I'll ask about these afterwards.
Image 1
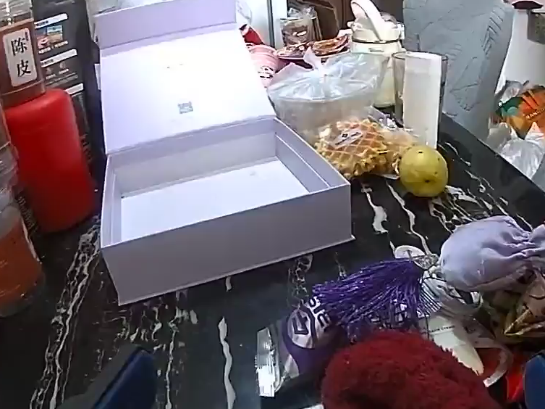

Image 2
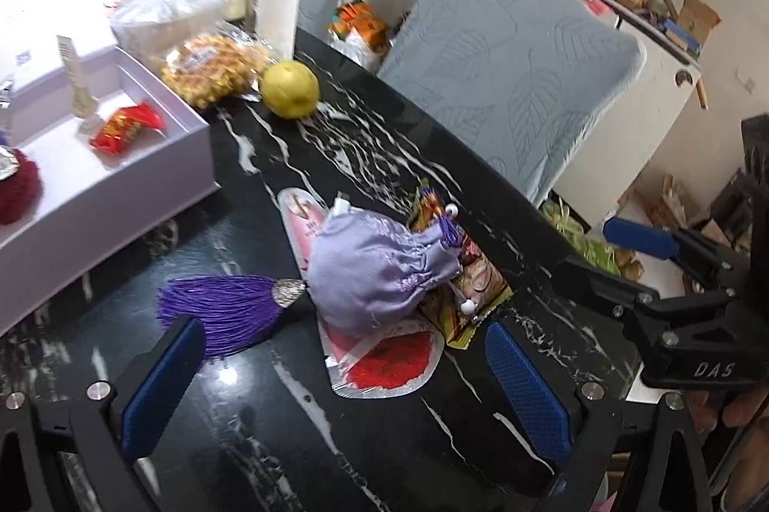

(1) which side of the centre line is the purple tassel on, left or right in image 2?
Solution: left
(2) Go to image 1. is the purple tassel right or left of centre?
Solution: right
